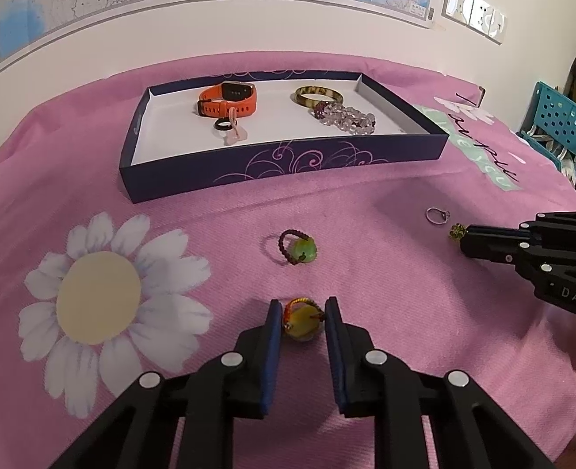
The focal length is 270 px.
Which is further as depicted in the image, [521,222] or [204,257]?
[521,222]

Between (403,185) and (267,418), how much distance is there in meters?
0.202

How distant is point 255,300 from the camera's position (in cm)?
13.9

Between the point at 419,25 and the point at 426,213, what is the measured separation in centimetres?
46.1

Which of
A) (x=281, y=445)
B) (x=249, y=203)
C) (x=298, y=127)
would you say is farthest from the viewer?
(x=298, y=127)

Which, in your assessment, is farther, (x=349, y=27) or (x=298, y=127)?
(x=349, y=27)

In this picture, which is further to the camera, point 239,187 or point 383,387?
point 239,187

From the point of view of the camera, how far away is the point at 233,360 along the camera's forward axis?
0.075m

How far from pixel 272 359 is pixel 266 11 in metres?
0.448

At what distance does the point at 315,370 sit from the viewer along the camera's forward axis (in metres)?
0.115

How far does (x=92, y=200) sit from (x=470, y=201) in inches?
13.06

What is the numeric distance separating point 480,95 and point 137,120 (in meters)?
0.757

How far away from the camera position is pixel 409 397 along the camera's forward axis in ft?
0.182

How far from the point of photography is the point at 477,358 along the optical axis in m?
0.116

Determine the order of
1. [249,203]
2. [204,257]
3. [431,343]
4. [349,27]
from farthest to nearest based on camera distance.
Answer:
[349,27] → [249,203] → [204,257] → [431,343]

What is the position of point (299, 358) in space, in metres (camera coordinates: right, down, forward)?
(0.005, 0.058, 0.119)

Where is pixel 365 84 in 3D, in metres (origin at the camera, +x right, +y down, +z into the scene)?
(0.110, -0.219, 0.343)

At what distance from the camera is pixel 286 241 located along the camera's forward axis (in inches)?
6.58

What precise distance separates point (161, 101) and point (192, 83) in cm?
4.5

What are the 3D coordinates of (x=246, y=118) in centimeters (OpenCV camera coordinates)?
(-4.5, -12.3, 27.0)

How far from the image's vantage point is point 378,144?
216 millimetres

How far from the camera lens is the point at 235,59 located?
34.5cm

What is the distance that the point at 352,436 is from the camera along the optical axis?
0.307 ft
